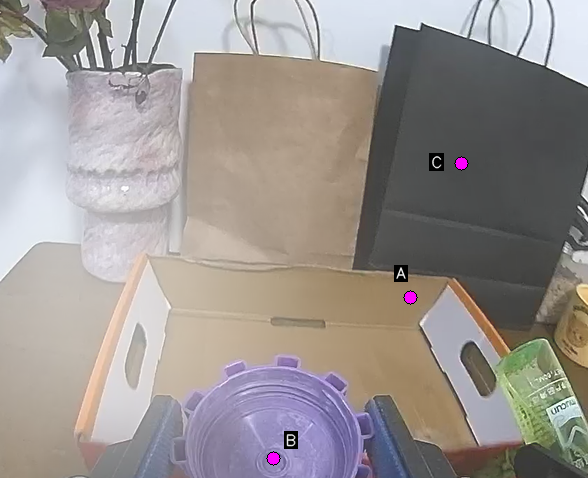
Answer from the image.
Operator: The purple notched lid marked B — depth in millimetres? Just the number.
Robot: 104
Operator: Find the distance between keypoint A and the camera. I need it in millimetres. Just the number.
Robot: 448
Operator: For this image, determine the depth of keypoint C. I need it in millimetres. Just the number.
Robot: 427
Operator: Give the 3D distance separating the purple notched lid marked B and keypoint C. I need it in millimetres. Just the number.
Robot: 396
